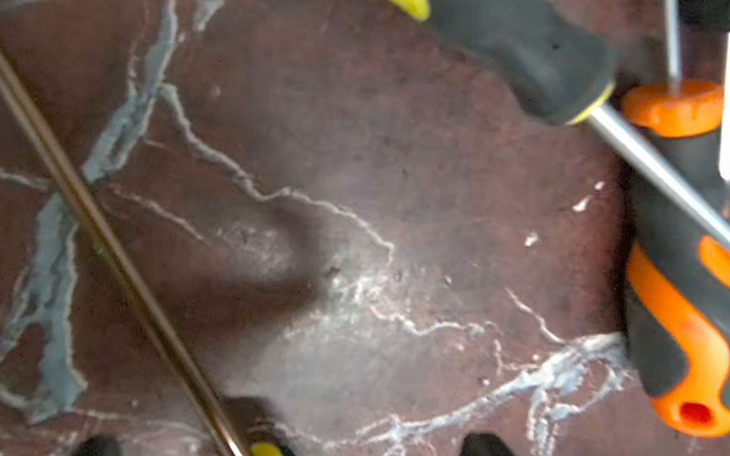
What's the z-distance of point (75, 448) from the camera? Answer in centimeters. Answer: Point (75, 448) sits about 11.0 cm away.
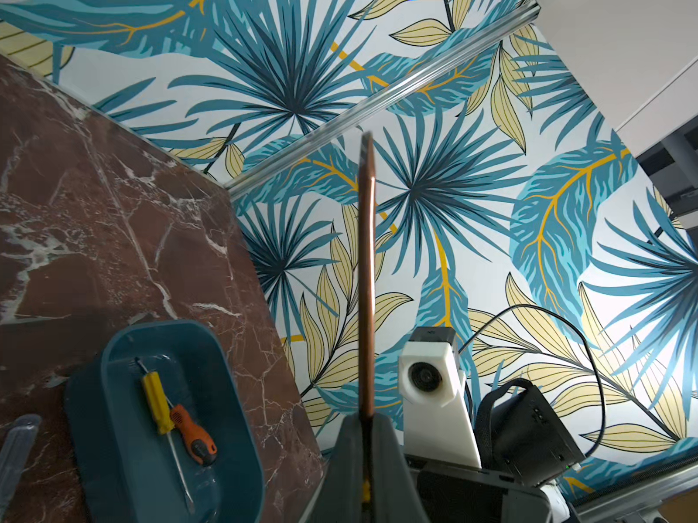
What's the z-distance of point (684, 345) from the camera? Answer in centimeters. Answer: Point (684, 345) sits about 58.3 cm away.
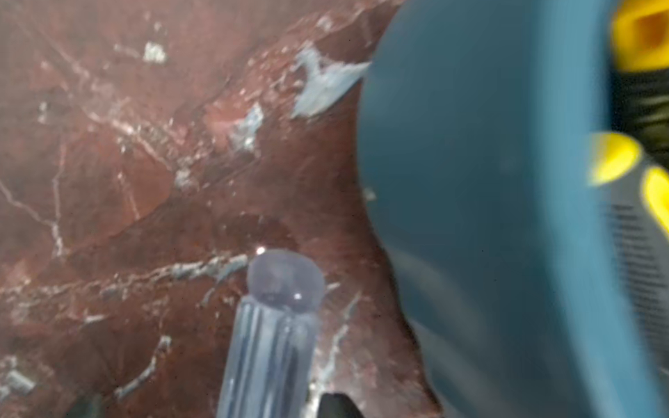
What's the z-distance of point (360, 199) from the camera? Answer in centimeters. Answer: Point (360, 199) sits about 11.3 cm away.
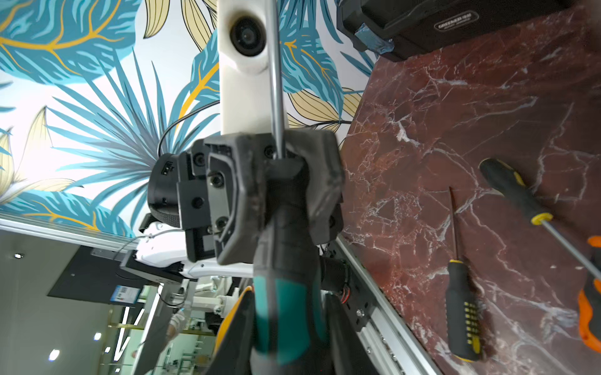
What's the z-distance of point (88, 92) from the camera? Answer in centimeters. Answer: Point (88, 92) sits about 51.1 cm away.
